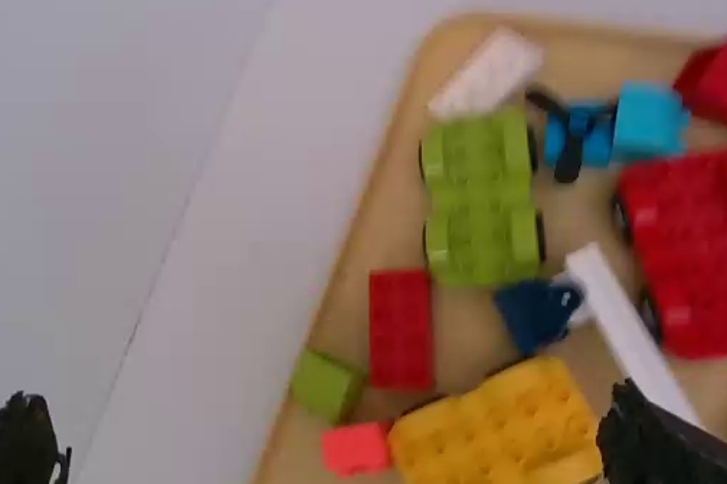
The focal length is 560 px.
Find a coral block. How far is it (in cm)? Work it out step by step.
Location: (357, 448)
Opposite edges: (353, 425), (358, 473)
Apparent size = √((358 − 353)² + (473 − 425)²) = 48 px
True size ≈ 2.1 cm
Distance from the camera = focal length × true size / apparent size = 560 × 2.1 / 48 = 24.5 cm
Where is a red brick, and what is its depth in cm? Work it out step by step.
Location: (400, 329)
Opposite edges: (401, 270), (401, 391)
Apparent size = 391 − 270 = 121 px
True size ≈ 5.5 cm
Distance from the camera = focal length × true size / apparent size = 560 × 5.5 / 121 = 25.5 cm
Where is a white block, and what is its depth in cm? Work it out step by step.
Location: (488, 74)
Opposite edges: (448, 120), (528, 41)
Apparent size = √((528 − 448)² + (120 − 41)²) = 112 px
True size ≈ 5.1 cm
Distance from the camera = focal length × true size / apparent size = 560 × 5.1 / 112 = 25.5 cm
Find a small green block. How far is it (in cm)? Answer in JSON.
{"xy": [326, 385], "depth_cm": 26.2}
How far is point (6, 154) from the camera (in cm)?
34.7
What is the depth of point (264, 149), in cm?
32.3
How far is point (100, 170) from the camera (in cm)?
36.5
